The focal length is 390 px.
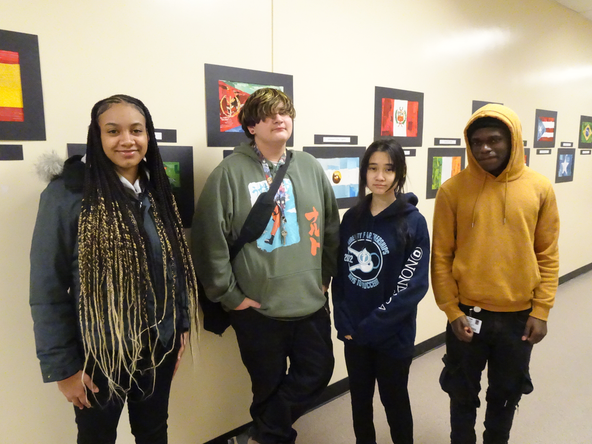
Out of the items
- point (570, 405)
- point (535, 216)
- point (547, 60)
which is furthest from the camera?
point (547, 60)

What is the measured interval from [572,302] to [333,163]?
10.8 ft

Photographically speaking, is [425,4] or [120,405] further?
[425,4]

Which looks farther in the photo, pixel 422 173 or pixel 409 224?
pixel 422 173

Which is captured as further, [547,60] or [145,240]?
[547,60]

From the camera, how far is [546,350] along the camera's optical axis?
2972 millimetres

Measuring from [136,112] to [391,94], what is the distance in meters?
1.68

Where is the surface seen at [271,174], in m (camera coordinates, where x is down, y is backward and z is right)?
(-0.19, -1.56, -0.10)

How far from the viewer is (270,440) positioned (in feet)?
5.65

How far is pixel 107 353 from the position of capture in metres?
1.16

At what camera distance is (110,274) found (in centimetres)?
115

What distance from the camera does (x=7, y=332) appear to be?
1.38 meters

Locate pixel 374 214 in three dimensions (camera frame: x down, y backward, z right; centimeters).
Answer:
(-3, -158, 32)

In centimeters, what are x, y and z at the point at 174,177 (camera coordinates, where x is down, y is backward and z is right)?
(-19, -163, -52)

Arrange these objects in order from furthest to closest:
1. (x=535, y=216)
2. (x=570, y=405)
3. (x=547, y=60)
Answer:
(x=547, y=60) → (x=570, y=405) → (x=535, y=216)

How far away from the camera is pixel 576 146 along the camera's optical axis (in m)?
4.28

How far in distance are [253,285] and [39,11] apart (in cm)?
121

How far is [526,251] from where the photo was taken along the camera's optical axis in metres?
1.49

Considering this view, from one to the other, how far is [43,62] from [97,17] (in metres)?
0.25

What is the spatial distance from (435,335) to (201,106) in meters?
2.45

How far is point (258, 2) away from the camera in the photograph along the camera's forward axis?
1.78 metres

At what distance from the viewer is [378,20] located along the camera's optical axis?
228 centimetres

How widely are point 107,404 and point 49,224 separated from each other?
59 centimetres
